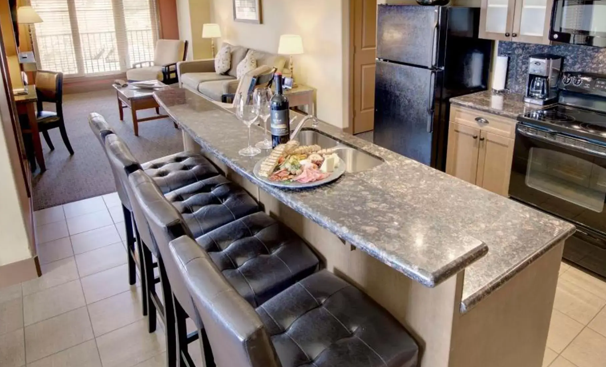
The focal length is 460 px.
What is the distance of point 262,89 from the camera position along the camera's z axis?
6.97 feet

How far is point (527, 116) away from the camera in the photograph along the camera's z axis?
9.30 ft

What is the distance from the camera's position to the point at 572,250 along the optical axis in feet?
9.17

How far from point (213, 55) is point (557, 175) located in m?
7.29

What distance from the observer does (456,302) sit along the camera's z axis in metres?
1.19

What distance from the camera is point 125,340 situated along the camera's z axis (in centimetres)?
250

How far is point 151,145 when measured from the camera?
17.7 feet

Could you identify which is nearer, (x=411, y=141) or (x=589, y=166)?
(x=589, y=166)

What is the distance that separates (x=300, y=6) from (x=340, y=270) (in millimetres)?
4687

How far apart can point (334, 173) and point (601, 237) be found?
6.44ft

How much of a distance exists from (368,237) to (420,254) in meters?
0.16

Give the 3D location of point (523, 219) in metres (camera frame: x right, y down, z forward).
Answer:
(0.74, 0.12, 1.47)

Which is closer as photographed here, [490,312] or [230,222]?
[490,312]

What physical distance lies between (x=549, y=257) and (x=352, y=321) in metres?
0.69

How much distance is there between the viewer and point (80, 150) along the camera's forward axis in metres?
5.44

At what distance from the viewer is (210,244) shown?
1.94 metres

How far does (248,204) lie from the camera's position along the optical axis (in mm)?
2204

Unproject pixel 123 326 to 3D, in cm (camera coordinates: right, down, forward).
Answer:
(-91, 73, 260)

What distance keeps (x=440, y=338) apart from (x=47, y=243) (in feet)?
10.1

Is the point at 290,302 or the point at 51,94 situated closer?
the point at 290,302

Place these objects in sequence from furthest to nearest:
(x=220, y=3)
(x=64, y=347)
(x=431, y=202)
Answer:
1. (x=220, y=3)
2. (x=64, y=347)
3. (x=431, y=202)

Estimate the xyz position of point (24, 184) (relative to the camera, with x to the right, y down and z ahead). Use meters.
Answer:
(-1.82, -0.01, 3.32)

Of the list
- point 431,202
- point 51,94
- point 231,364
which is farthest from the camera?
point 51,94
